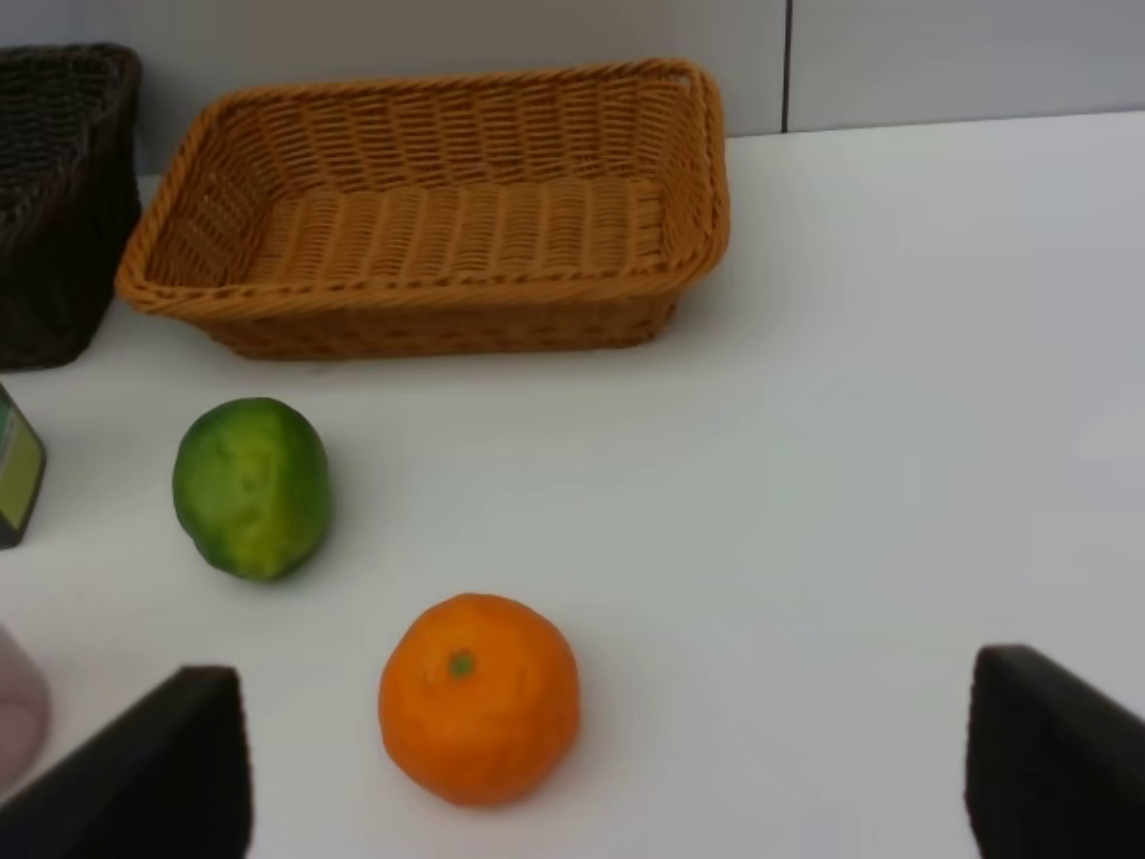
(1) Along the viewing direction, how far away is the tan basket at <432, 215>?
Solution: About 65.4 cm.
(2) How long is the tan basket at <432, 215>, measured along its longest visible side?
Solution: Estimated 29.7 cm.
